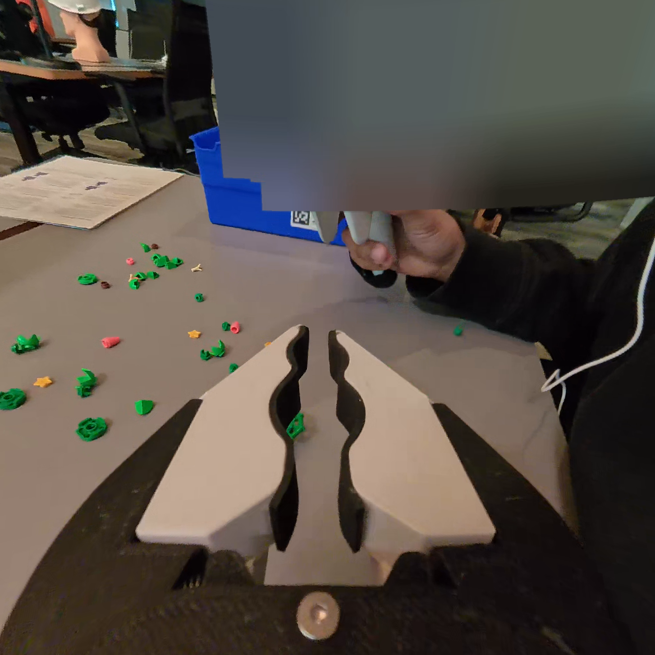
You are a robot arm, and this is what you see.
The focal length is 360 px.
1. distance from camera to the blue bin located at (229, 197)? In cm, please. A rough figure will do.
The blue bin located at (229, 197) appears at a camera distance of 49 centimetres.
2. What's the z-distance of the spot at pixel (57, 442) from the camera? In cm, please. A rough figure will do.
In camera coordinates, the spot at pixel (57, 442) has a depth of 21 centimetres.
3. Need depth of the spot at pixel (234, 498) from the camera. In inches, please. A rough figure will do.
Seen from the camera, the spot at pixel (234, 498) lies at a depth of 3 inches.
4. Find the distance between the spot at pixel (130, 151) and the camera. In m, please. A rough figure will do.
The camera sees the spot at pixel (130, 151) at a depth of 3.35 metres.
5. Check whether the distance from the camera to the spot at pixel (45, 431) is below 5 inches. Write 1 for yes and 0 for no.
0
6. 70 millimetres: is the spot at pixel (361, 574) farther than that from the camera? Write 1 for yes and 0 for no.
1
